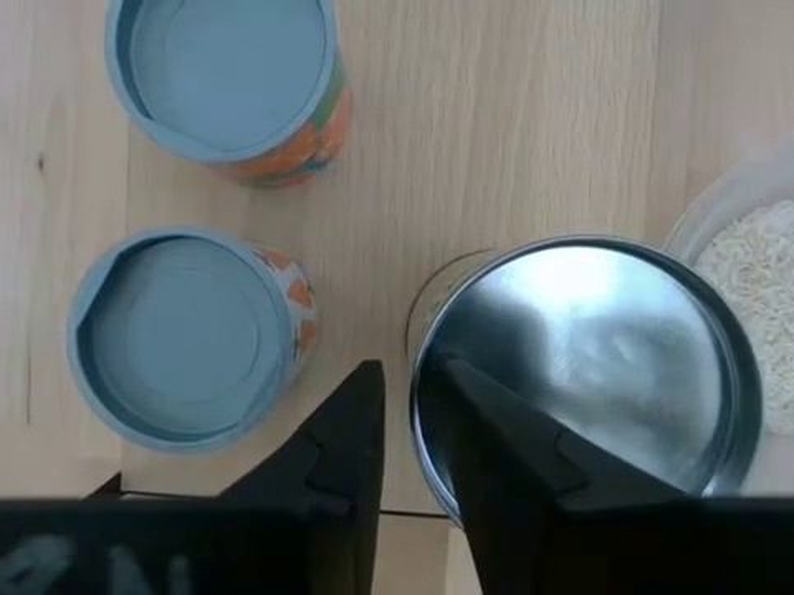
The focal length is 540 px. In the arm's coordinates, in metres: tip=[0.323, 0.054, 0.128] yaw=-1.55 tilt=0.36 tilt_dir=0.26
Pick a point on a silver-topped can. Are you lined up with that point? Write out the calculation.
Silver-topped can: pixel (593, 372)
Spot straight below the gripper: (425, 383)
Gap right in the image ≈ 0.036 m
Gap up in the image ≈ 0.001 m
Image right, in the arm's axes = (cos(yaw), sin(yaw)) = (cos(-1.55), sin(-1.55)) = (0.021, -1.000)
Image up, in the arm's axes = (-sin(yaw), cos(yaw)) = (1.000, 0.021)
Move = gap right × image right + gap up × image up = 0.036 × (0.021, -1.000) + 0.001 × (1.000, 0.021) = (0.002, -0.036) m
New position = tip + move = (0.323, 0.054) + (0.002, -0.036) = (0.325, 0.018) m
Distance to move = √(0.002² + (-0.036)²) = 0.036 m
Lined up (within 0.02 m)? 0.036 ≥ 0.02, so no
